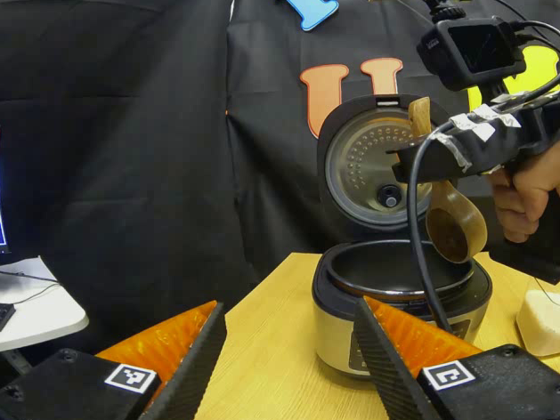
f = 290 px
Input: I need to know which of the spot at <210, 107> and the raised lid near <369, 163> is farther from the camera.
(A) the spot at <210, 107> (B) the raised lid near <369, 163>
Output: A
Input: From the camera's point of view, which is nearer: the rice cooker near <401, 299> or the spot at <402, 258>?
(A) the spot at <402, 258> (B) the rice cooker near <401, 299>
Output: B
Input: Depth to the spot at <439, 295>, please.
(A) 24.5 cm (B) 11.8 cm
Output: A
Input: Give the range difference of the spot at <324, 241> relative to the spot at <145, 349>.
(A) 24.1 cm (B) 43.3 cm (C) 77.7 cm
Output: C
Input: Tell me the distance between the camera and the spot at <242, 200>.
(A) 65.9 cm (B) 94.6 cm
Output: B
Input: Has the spot at <103, 86> got more than 30 cm of space between it and the camera?
(A) No (B) Yes
Output: B
